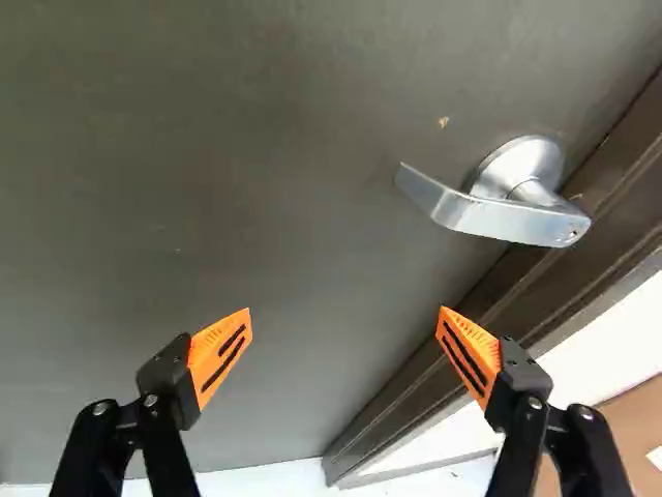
Distance of the spot at 530,39 relative to the spot at 374,265 in centimetres? Use a full sentence.
Between the spot at 374,265 and the spot at 530,39, the distance is 20.3 cm.
What is the distance between the camera and the spot at 251,119 in centimetres? Use a full sentence.
Relative to the camera, the spot at 251,119 sits at a depth of 15.7 cm.
Measure how far the spot at 251,119 and the spot at 196,284 are from each other. Use centimetres. Use a full sentence.
The actual distance between the spot at 251,119 and the spot at 196,284 is close to 16.3 cm.
dist the spot at 67,71 to the spot at 467,88 in centimetres? Use a full sentence.
Measured point to point, the spot at 67,71 and the spot at 467,88 are 23.7 cm apart.
